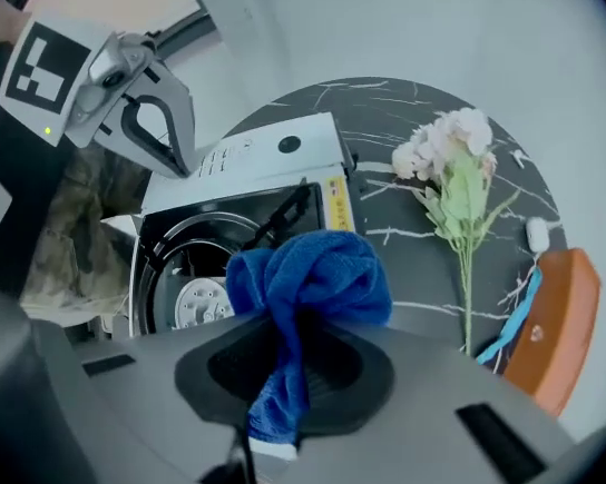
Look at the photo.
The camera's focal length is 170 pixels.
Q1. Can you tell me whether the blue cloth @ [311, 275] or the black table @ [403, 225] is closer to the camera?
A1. The blue cloth is closer.

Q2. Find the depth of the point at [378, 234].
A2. The depth is 20.0cm.

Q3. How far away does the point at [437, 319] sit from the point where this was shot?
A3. About 16.4cm.

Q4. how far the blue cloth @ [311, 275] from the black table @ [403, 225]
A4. approx 16.1cm

